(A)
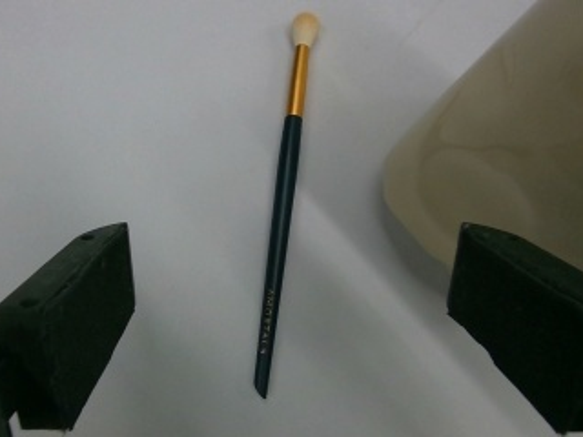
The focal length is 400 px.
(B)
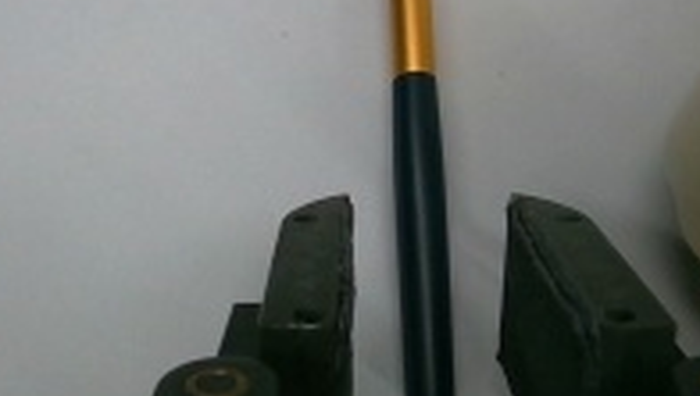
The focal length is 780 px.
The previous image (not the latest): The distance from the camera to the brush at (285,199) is 0.157 m.
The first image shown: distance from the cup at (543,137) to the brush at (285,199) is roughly 0.089 m
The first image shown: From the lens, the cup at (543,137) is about 0.088 m away.
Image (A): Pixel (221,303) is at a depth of 0.146 m.
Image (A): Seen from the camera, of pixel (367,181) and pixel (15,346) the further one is pixel (367,181).
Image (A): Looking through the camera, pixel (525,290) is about 0.077 m away.
